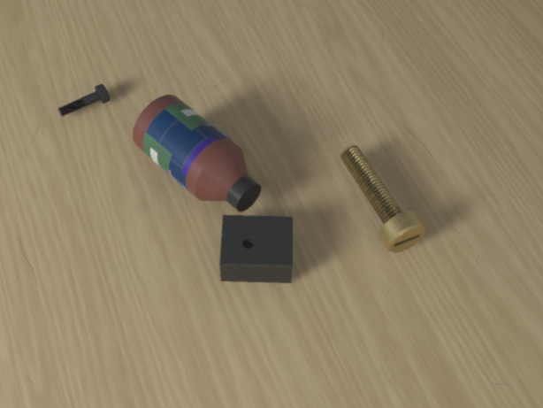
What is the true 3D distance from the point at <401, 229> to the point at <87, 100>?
335 millimetres.
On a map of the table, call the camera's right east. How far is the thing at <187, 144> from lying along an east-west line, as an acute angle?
45 degrees.
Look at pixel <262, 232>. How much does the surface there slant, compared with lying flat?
0 degrees.
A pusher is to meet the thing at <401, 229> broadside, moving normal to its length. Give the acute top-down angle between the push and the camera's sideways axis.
26 degrees.
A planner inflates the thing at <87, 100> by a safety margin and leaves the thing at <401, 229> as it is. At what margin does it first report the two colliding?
239 millimetres.
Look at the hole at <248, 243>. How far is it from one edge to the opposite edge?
10 millimetres.
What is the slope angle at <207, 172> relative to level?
49 degrees.
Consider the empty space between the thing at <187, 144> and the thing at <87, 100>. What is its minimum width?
74 millimetres.
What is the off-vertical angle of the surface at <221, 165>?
54 degrees.
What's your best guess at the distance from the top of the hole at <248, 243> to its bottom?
5 millimetres.
